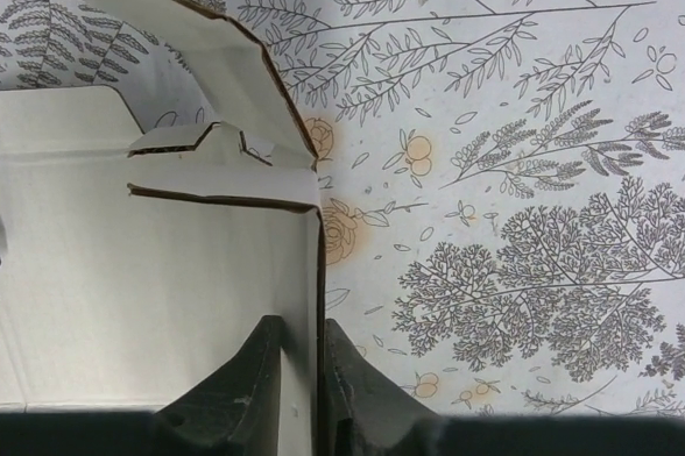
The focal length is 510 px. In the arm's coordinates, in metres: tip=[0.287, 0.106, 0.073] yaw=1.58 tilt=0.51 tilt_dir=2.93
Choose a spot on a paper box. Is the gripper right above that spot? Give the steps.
Paper box: pixel (153, 228)
Going straight down, the gripper lands at: (301, 330)
Gap right in the image ≈ -0.052 m
Gap up in the image ≈ 0.013 m
Image right, in the arm's axes = (cos(yaw), sin(yaw)) = (cos(1.58), sin(1.58)) = (-0.009, 1.000)
Image up, in the arm's axes = (-sin(yaw), cos(yaw)) = (-1.000, -0.009)
Move = gap right × image right + gap up × image up = -0.052 × (-0.009, 1.000) + 0.013 × (-1.000, -0.009) = (-0.013, -0.052) m
Target = tip + move = (0.287, 0.106) + (-0.013, -0.052) = (0.274, 0.054) m
Length of the move = √((-0.013)² + (-0.052)²) = 0.054 m
Lined up (within 0.02 m)? 0.054 ≥ 0.02, so no
